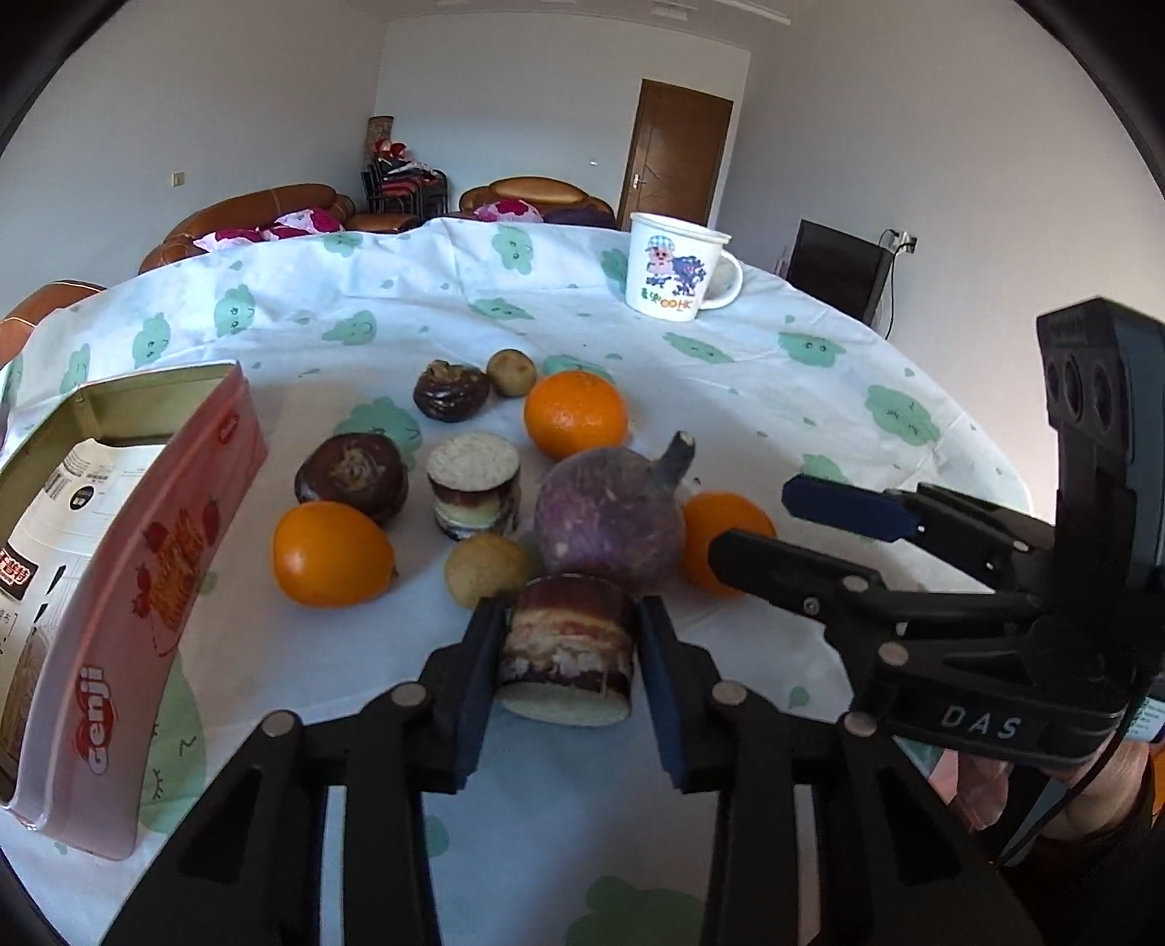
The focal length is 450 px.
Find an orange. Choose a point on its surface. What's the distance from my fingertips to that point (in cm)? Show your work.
Where the fingertips would meet: pixel (569, 613), depth ≈ 13.1 cm
Orange: pixel (576, 412), depth ≈ 18.8 cm
Ahead = object depth − fingertip depth = 18.8 − 13.1 = 5.7 cm
Right of the fingertips ≈ 0.3 cm
Down from the fingertips ≈ -7.1 cm
Straight-line distance = √(ahead² + right² + down²) = √(5.7² + 0.3² + (-7.1)²) = 9.1 cm
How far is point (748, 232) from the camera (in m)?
3.014
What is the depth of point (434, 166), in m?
3.326
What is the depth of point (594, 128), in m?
3.088
